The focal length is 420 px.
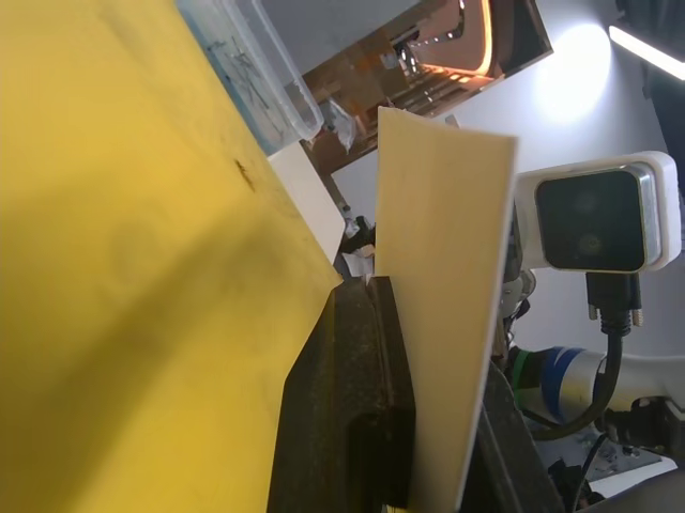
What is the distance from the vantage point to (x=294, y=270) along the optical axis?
37.7 cm

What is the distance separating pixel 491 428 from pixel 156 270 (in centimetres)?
19.1

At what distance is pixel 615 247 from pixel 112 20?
343 mm

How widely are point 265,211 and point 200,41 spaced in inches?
8.85

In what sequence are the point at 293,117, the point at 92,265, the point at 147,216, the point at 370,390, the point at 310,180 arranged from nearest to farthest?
1. the point at 370,390
2. the point at 92,265
3. the point at 147,216
4. the point at 293,117
5. the point at 310,180

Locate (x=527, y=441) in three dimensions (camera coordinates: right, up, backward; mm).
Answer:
(26, -26, -60)

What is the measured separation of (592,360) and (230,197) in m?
0.309

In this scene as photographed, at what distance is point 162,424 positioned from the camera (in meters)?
0.170

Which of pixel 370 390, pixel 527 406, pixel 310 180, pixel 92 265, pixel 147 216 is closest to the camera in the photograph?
pixel 370 390

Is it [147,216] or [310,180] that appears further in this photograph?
[310,180]

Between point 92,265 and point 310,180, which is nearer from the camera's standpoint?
point 92,265

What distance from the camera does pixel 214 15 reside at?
44.4 cm

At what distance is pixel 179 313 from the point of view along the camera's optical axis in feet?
0.693

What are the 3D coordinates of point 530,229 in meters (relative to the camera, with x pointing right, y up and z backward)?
(0.091, 0.014, -0.207)

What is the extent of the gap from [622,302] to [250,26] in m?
0.489

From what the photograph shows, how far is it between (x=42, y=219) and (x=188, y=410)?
9.9 cm

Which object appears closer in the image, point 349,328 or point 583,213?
point 349,328

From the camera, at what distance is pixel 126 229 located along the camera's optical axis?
0.206 metres

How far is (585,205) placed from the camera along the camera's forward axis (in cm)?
18.8

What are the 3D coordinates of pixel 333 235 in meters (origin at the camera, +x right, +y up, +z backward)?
(-0.015, 0.030, -0.578)

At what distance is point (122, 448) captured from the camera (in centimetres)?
14.9

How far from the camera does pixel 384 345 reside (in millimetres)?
66

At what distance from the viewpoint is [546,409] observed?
1.088 ft
